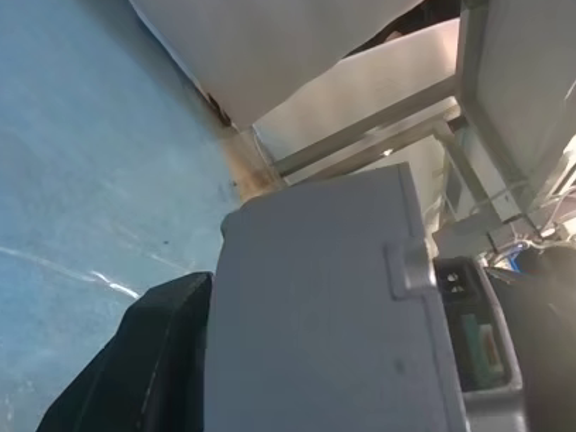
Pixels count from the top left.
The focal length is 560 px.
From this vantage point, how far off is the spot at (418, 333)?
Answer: ~6.3 cm.
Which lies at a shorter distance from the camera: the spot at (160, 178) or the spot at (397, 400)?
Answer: The spot at (397, 400).
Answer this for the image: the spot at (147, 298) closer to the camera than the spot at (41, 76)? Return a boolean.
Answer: True
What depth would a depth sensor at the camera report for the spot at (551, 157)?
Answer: ~70.1 cm.
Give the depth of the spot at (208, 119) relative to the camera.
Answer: ~79.0 cm.
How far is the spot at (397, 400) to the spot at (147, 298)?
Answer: ~4.0 cm.
